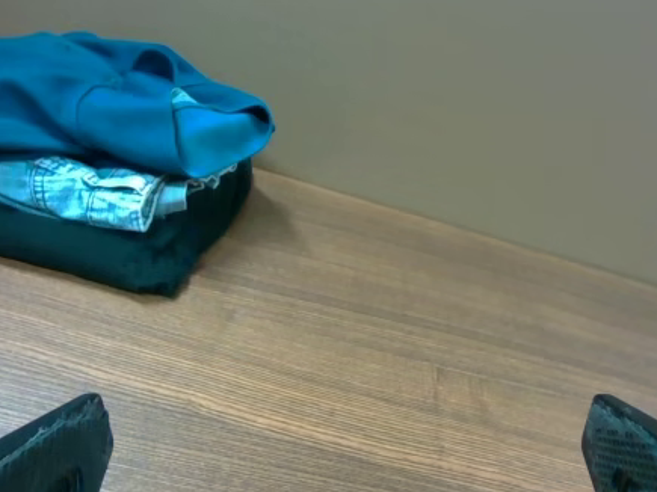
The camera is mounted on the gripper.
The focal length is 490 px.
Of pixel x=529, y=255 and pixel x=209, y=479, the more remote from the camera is pixel x=529, y=255.
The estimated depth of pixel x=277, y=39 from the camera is 55 cm.
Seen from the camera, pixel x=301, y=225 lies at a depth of 53 cm.
